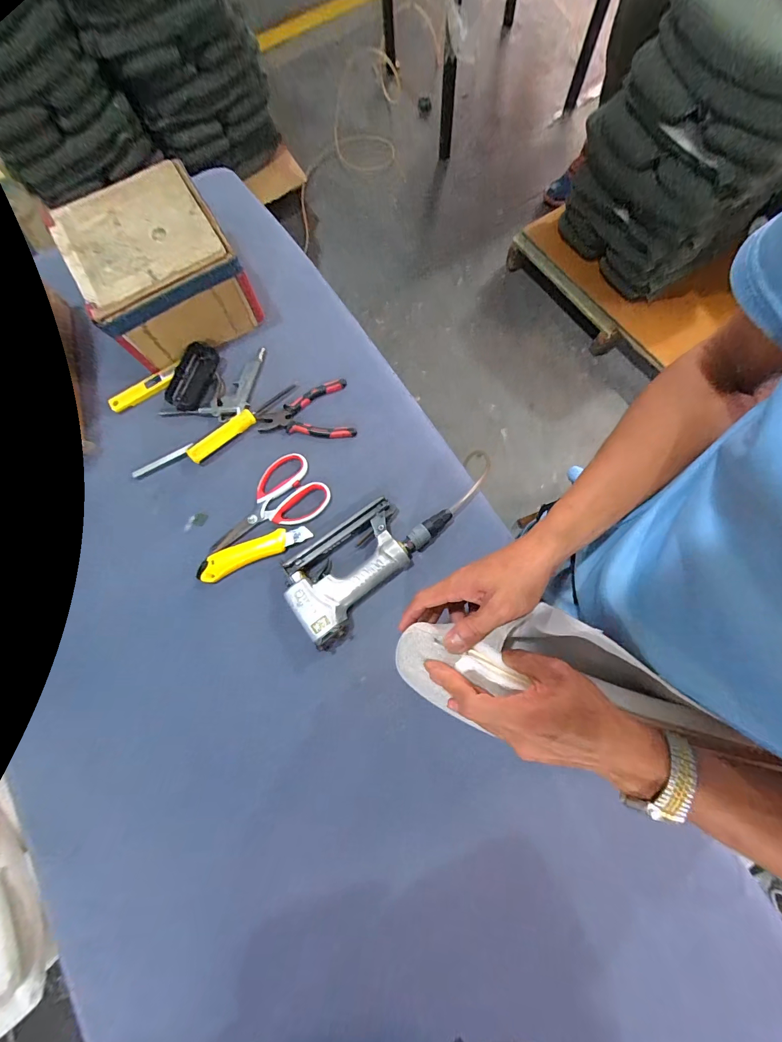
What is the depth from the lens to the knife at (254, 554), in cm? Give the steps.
Opposite edges: (196, 576), (307, 527)
Actual size across the view ≈ 17.5 cm
Size in pixels = sqrt((307 - 196)^2 + (576 - 527)^2) = 121 px
Focal length ≈ 380 px
Distance from the camera = focal length * actual size / size in pixels = 380 * 17.5 / 121 = 55.0 cm
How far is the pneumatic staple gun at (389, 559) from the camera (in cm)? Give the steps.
Opposite edges: (447, 508), (315, 647)
Actual size across the view ≈ 26.7 cm
Size in pixels = sqrt((447 - 315)^2 + (647 - 508)^2) = 192 px
Distance from the camera = focal length * actual size / size in pixels = 380 * 26.7 / 192 = 52.8 cm
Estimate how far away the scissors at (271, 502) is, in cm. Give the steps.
Opposite edges: (210, 550), (309, 471)
Actual size across the view ≈ 18.8 cm
Size in pixels = sqrt((309 - 210)^2 + (550 - 471)^2) = 127 px
Distance from the camera = focal length * actual size / size in pixels = 380 * 18.8 / 127 = 56.3 cm
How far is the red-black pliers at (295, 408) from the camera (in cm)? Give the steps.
Opposite edges: (257, 413), (356, 433)
Actual size across the view ≈ 15.9 cm
Size in pixels = sqrt((356 - 257)^2 + (433 - 413)^2) = 101 px
Distance from the camera = focal length * actual size / size in pixels = 380 * 15.9 / 101 = 59.8 cm
